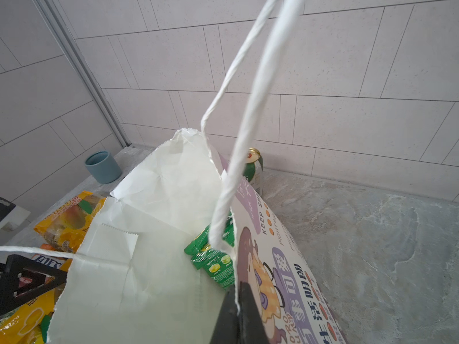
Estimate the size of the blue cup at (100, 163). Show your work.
True span ≈ 10.2 cm
Edges: (93, 154), (113, 181)
Span in pixels = √((113 − 93)² + (181 − 154)²) = 34 px
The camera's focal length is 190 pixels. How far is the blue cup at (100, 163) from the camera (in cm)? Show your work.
Distance from the camera = focal length × true span / span in pixels = 190 × 10.2 / 34 = 57.0 cm
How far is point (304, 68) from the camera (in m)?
0.396
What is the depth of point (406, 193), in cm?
47.0
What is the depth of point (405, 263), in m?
0.352
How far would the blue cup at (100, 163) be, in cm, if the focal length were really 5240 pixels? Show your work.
Distance from the camera = focal length × true span / span in pixels = 5240 × 10.2 / 34 = 1572.0 cm
